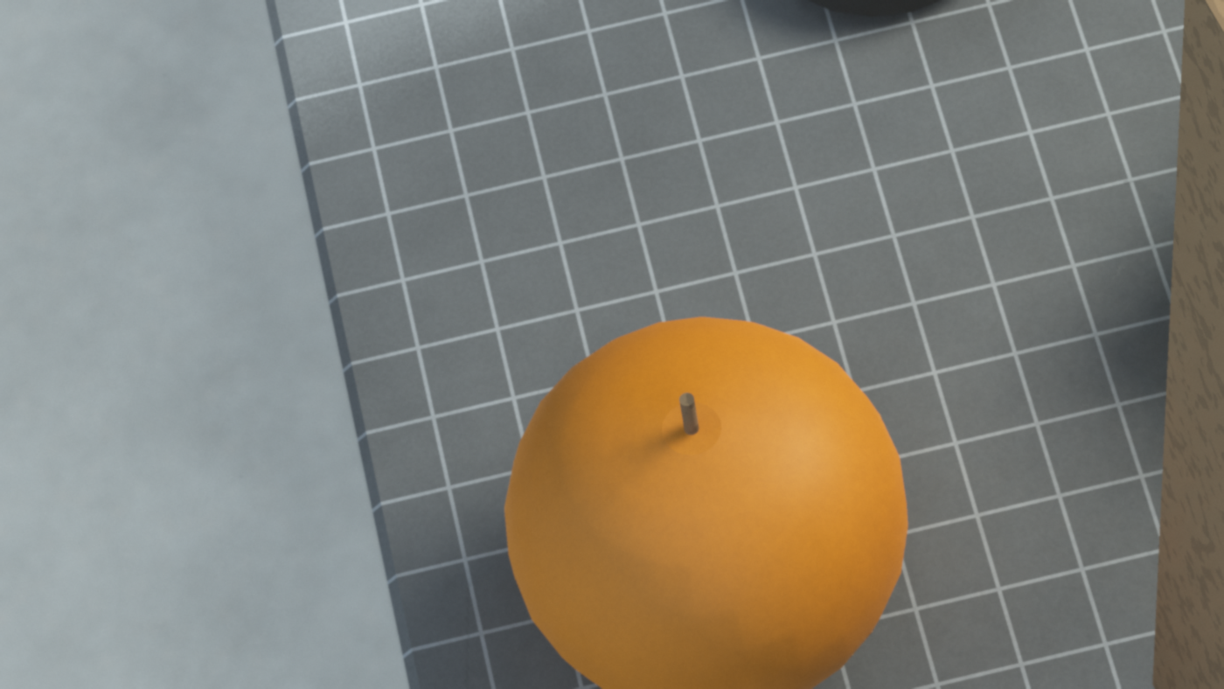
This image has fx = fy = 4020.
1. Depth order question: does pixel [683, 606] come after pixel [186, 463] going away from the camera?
No
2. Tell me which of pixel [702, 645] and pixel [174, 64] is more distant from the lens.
Probably pixel [174, 64].
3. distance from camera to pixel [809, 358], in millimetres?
Somewhere near 691 mm.
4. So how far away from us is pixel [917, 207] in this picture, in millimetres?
Approximately 768 mm.
